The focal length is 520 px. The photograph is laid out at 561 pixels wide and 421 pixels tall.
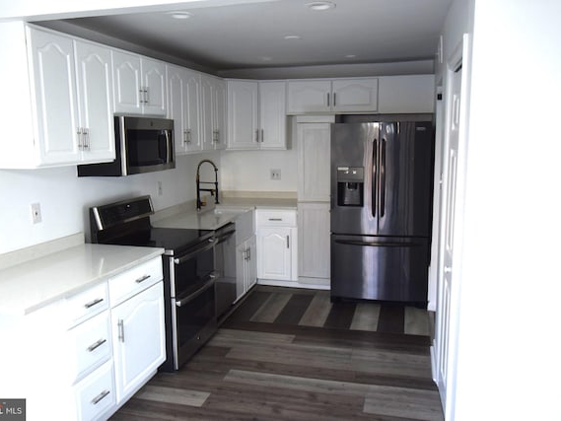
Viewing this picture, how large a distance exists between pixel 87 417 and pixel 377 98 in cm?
390

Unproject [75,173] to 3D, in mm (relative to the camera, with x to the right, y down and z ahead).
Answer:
(-1335, -244, 3338)

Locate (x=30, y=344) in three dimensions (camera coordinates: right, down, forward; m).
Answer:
(-1.18, 0.63, 2.42)

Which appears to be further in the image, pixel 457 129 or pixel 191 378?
pixel 191 378

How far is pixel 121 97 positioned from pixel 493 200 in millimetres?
2321

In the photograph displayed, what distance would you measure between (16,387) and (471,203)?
7.45 feet

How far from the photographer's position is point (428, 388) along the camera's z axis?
3213 mm

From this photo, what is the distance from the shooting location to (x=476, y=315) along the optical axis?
2162 mm

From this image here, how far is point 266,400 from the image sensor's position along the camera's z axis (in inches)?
122

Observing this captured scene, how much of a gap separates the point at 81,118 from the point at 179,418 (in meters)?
1.78

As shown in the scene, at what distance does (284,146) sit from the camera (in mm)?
5400

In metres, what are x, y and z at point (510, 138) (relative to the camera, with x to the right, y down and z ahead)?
(0.91, -0.28, 2.05)

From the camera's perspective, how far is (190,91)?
4.31 m

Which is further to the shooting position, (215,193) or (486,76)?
(215,193)

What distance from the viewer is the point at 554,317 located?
2124mm

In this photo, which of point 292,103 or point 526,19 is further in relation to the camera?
point 292,103

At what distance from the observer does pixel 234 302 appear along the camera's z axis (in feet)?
15.2

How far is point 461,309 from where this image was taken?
86.5 inches

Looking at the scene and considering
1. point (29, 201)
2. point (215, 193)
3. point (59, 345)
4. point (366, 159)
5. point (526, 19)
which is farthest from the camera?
point (215, 193)

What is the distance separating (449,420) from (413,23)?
2.44 metres

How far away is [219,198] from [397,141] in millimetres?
2179

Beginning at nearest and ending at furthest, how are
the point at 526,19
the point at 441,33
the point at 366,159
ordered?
the point at 526,19 → the point at 441,33 → the point at 366,159

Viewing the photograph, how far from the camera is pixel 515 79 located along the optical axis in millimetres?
2017
